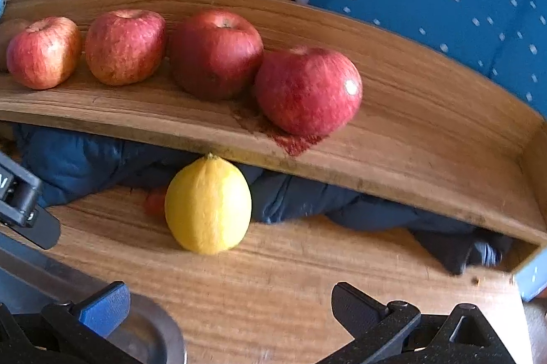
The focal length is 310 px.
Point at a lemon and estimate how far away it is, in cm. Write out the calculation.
Pixel: (206, 203)
Edges: (188, 165), (229, 248)
Span in pixels = √((229 − 188)² + (248 − 165)²) = 93 px
Real span ≈ 5.7 cm
Depth = focal length × real span / span in pixels = 310 × 5.7 / 93 = 19.0 cm
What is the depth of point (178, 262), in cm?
20.9
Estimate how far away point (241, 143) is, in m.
0.191
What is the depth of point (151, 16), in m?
0.186
